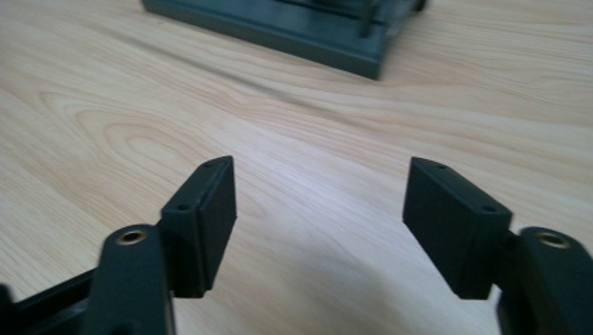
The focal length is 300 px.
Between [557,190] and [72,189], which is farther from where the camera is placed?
[72,189]

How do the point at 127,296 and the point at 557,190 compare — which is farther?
the point at 557,190

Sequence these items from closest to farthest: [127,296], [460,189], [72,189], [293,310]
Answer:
[127,296] < [460,189] < [293,310] < [72,189]

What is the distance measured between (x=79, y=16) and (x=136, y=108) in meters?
0.168

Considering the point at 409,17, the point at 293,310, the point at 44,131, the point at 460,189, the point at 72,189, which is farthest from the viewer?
the point at 409,17

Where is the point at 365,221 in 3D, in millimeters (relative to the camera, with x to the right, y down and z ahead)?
(32, 24, 138)

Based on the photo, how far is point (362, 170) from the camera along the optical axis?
0.154 m

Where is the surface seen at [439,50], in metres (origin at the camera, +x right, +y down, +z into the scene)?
(0.098, -0.080, 0.205)

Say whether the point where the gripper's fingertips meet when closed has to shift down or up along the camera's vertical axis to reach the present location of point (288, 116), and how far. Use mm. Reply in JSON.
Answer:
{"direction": "up", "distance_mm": 39}

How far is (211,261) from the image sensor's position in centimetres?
7.8

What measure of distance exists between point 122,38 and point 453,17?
0.871 feet

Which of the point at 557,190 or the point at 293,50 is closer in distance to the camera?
the point at 557,190

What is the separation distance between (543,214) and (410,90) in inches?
3.72

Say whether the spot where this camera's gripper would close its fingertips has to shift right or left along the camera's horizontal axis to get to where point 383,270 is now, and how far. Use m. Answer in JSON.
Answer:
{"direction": "right", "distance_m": 0.027}

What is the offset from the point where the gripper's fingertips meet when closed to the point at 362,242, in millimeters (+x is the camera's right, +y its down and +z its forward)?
(20, 24, 20)

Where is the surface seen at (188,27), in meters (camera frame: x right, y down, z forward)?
(-0.089, -0.118, 0.251)

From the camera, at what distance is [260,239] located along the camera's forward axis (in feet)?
0.450

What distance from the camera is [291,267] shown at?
0.421 ft

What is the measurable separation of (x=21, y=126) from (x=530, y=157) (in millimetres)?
303

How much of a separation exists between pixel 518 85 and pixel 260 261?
180mm

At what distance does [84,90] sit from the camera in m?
0.216

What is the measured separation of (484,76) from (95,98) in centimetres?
25.7

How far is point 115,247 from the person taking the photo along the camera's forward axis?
64mm

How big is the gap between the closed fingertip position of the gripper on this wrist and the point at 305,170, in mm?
45

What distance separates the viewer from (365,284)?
0.122 m

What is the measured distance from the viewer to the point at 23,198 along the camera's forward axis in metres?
0.164

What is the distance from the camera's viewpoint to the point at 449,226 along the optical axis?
0.080 meters
